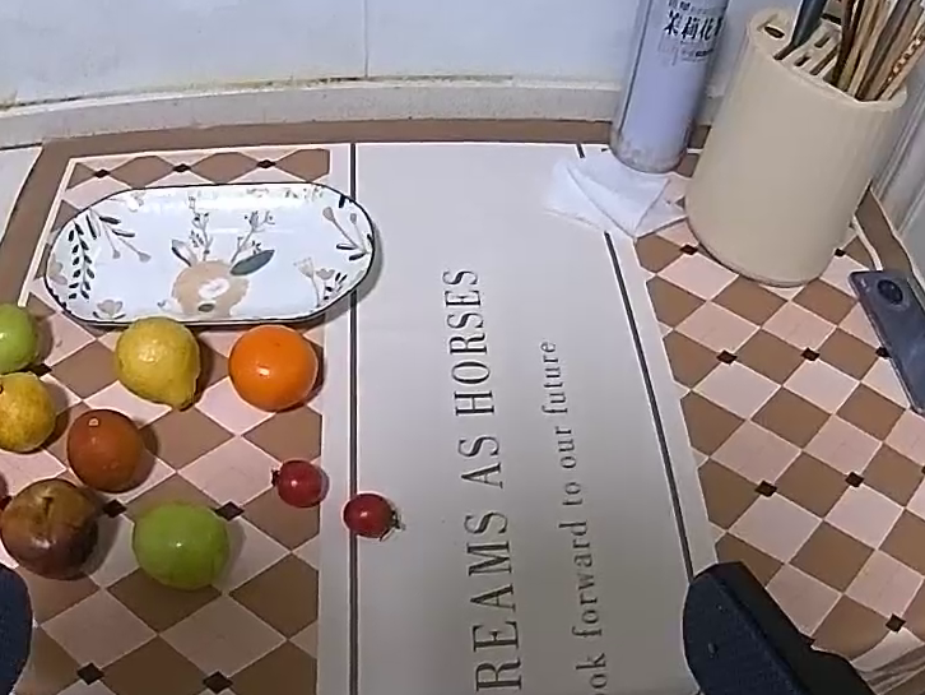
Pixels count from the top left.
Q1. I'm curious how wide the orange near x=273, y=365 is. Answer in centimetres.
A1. 6 centimetres

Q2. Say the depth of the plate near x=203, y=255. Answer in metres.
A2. 0.64 metres

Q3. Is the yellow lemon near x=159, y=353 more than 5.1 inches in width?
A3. No

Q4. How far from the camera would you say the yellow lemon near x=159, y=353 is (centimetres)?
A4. 54 centimetres

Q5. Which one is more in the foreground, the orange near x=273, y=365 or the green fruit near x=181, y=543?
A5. The green fruit

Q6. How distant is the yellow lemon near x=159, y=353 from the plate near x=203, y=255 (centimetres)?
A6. 14 centimetres

